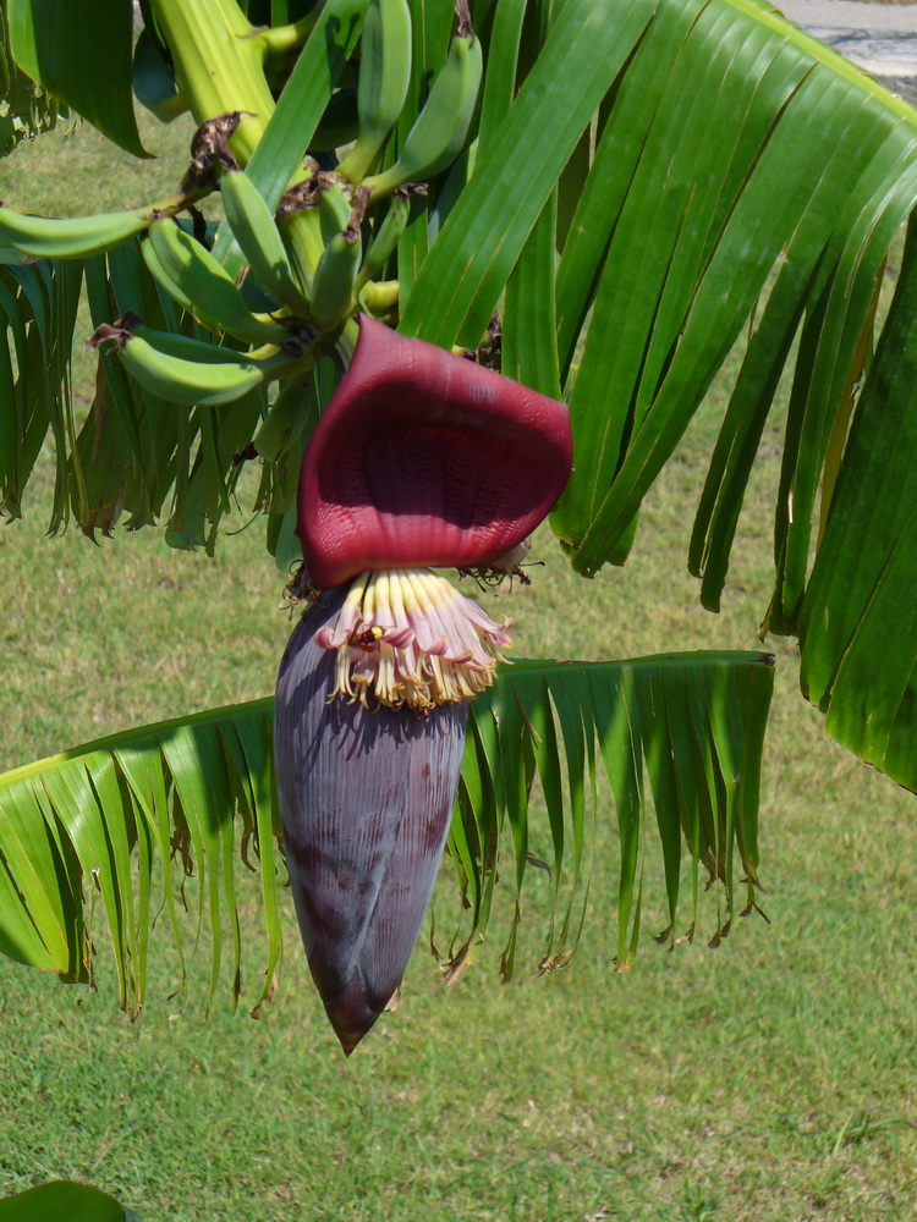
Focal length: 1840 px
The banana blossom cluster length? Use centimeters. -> 33.7 centimeters
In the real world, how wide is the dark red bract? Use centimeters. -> 13.3 centimeters
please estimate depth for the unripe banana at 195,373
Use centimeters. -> 88.9 centimeters
